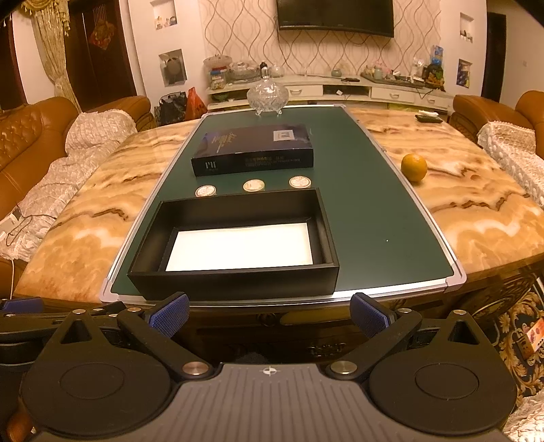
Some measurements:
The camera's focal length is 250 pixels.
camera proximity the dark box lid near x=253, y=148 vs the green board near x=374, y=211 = green board
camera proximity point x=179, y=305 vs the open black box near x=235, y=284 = point x=179, y=305
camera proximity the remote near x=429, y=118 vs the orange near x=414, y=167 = orange
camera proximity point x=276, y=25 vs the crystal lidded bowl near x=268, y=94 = crystal lidded bowl near x=268, y=94
